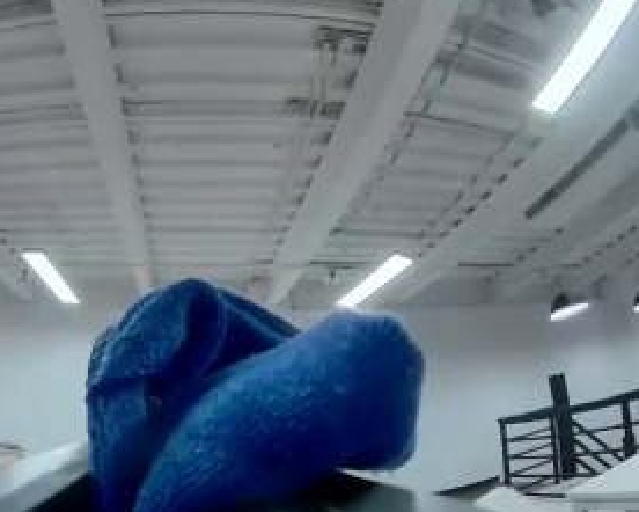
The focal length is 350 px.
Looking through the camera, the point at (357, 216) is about 12ft away.
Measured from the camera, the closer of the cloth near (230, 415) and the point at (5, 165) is the cloth near (230, 415).
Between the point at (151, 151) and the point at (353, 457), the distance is 8ft.
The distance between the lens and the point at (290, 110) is 7ft.
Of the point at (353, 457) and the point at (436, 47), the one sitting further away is the point at (436, 47).
